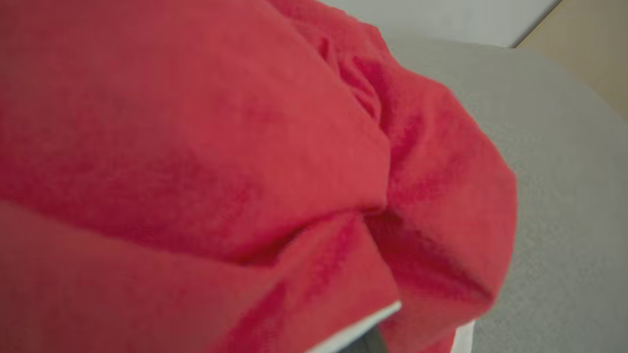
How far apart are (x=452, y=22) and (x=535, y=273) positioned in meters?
0.645

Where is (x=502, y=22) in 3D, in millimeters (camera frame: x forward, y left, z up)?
(629, -477, 391)

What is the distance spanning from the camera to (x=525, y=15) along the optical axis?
2.057 feet

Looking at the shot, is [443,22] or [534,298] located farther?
[443,22]

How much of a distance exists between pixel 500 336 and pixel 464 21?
71.4 cm

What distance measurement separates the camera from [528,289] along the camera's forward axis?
132 mm

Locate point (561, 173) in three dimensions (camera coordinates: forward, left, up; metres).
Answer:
(0.198, -0.206, 0.003)

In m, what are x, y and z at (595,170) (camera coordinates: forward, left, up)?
(0.202, -0.244, 0.006)

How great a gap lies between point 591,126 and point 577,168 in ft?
0.310

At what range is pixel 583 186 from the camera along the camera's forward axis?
189 mm

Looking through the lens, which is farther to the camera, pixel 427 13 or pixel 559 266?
pixel 427 13

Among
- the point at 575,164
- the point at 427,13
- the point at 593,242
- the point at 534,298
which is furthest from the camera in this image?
the point at 427,13

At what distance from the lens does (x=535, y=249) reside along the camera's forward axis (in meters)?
0.153

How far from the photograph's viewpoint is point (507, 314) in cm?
12.2

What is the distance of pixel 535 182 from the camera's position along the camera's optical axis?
19.0 centimetres

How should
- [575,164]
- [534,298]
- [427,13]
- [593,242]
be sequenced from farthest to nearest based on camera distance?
[427,13]
[575,164]
[593,242]
[534,298]

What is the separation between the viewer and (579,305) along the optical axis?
4.87 inches

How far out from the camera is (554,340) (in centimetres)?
11.0

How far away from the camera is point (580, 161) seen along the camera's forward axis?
212mm

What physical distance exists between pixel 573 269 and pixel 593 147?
0.163 metres

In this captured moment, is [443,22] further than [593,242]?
Yes

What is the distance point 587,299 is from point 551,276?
0.021 metres
